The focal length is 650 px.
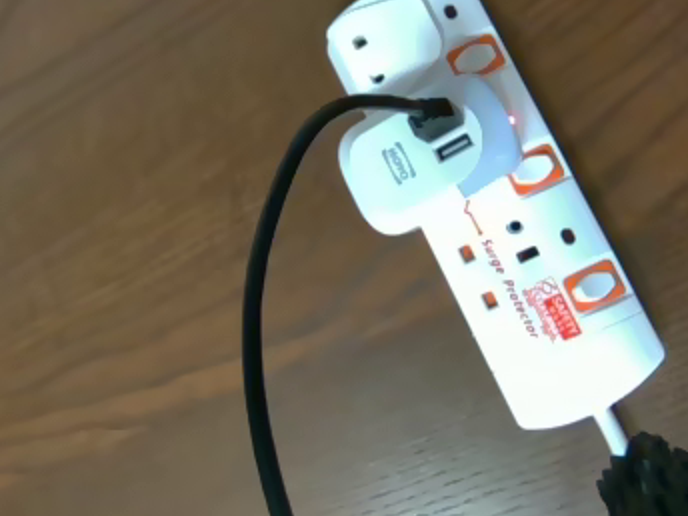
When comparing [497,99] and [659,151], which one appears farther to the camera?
[659,151]

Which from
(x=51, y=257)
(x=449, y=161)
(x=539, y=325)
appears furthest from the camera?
(x=51, y=257)

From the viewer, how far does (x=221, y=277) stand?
13.86 inches

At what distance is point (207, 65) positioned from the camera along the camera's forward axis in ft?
1.15

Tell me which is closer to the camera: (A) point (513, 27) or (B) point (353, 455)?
(A) point (513, 27)

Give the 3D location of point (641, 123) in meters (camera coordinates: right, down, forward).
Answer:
(0.125, -0.057, 0.293)

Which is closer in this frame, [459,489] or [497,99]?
[497,99]

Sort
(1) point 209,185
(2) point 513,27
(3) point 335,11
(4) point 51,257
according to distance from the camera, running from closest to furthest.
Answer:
(2) point 513,27, (3) point 335,11, (1) point 209,185, (4) point 51,257

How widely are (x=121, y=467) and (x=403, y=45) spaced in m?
0.28

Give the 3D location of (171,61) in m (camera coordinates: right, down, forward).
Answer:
(-0.097, -0.110, 0.355)

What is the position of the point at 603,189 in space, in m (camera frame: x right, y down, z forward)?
(0.111, -0.030, 0.298)

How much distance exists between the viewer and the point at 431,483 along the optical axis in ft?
1.06

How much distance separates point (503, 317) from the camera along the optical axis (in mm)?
286

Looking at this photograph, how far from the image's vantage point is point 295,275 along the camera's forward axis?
1.113 feet

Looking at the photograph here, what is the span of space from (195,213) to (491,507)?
21.3cm

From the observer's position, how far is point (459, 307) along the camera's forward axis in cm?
31.6

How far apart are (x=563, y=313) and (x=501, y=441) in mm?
75

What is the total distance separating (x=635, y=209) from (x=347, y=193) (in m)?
0.13

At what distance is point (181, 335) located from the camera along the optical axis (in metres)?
0.36

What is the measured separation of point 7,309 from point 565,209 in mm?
334

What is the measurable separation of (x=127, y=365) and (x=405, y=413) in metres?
0.17

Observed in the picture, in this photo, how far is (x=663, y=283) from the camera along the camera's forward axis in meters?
0.29

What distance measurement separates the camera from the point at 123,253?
37.0 centimetres
